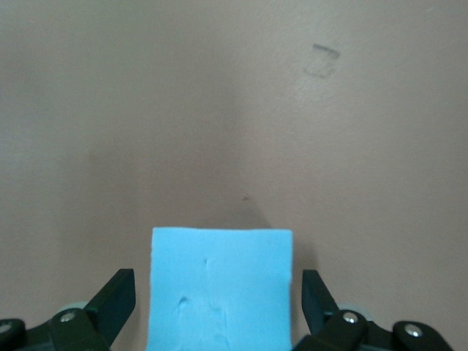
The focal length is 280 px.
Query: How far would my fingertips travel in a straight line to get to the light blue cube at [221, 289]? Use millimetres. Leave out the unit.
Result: 31
